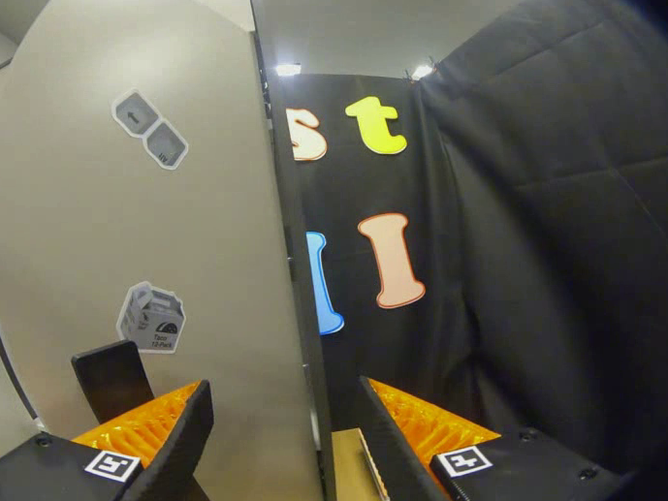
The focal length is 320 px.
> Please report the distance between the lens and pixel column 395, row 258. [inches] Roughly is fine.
Pixel column 395, row 258 sits about 41 in away.
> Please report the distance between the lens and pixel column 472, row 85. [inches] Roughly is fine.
Pixel column 472, row 85 sits about 32 in away.
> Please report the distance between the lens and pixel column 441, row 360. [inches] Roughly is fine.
Pixel column 441, row 360 sits about 43 in away.
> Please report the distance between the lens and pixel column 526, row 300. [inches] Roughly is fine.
Pixel column 526, row 300 sits about 33 in away.
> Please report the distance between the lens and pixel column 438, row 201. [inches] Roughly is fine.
Pixel column 438, row 201 sits about 43 in away.
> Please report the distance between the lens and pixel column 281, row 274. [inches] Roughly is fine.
Pixel column 281, row 274 sits about 12 in away.
